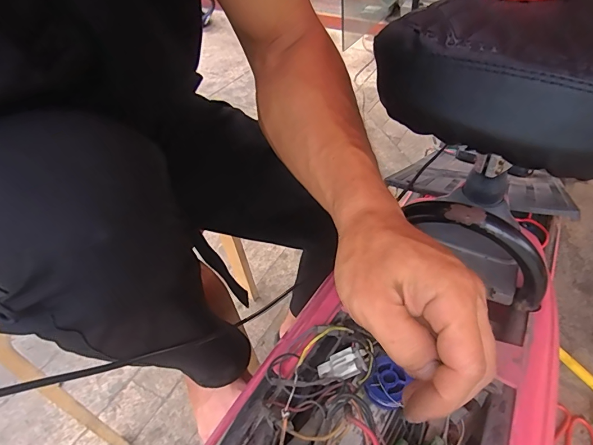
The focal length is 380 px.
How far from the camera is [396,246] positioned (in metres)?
0.197

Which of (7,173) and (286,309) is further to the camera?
(286,309)

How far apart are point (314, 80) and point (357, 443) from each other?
10.59 inches

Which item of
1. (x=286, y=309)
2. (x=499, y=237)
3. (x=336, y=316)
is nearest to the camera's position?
(x=499, y=237)

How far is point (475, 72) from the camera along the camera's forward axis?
20.4 cm

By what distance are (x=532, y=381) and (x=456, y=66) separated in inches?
8.94

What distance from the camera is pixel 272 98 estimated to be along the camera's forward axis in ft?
1.030

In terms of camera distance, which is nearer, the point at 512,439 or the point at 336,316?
the point at 512,439

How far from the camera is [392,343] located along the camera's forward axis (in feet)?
0.614

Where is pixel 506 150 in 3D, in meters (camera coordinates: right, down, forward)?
(0.126, -0.043, 0.212)

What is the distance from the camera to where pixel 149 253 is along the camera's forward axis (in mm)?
227

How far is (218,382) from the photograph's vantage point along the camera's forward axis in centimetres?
45.5

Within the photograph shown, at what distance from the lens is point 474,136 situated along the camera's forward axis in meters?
0.219

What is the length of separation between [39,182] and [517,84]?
24.6 cm

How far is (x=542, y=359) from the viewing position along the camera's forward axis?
27.5 centimetres

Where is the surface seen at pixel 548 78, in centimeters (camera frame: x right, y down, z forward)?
(13.4, -7.6, 18.4)

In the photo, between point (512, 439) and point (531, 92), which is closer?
point (531, 92)

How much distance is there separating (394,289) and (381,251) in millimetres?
21

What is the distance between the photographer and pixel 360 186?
0.237 meters

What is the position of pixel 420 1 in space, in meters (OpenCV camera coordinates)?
(0.600, -1.049, 1.745)

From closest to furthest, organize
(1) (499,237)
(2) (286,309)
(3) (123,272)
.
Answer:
(3) (123,272) < (1) (499,237) < (2) (286,309)

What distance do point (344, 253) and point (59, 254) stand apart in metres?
0.140

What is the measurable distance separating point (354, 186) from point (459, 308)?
100 mm
